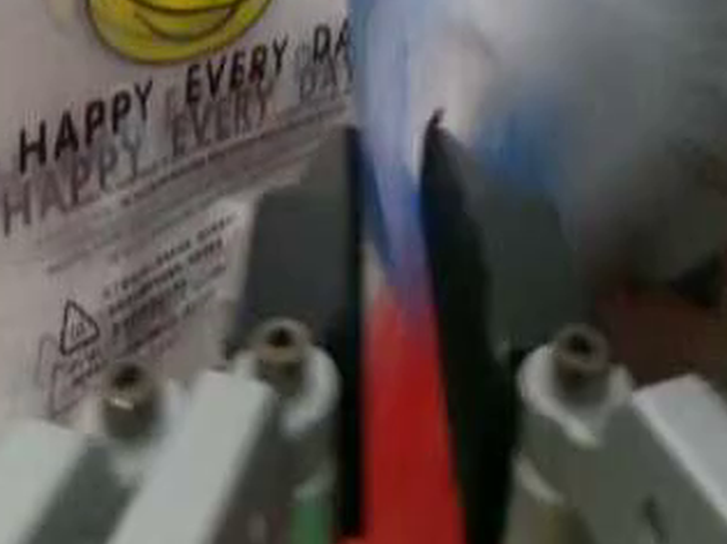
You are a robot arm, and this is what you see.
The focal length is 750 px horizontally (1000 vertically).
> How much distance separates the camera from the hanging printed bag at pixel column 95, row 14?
319 millimetres
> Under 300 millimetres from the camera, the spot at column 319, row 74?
no
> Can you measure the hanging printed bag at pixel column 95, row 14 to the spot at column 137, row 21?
21 millimetres
